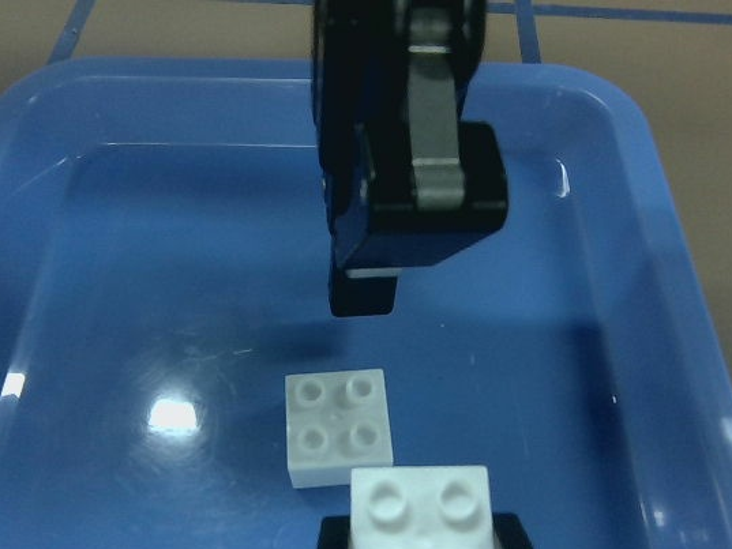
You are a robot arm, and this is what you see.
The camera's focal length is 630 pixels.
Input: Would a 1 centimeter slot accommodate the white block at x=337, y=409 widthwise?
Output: no
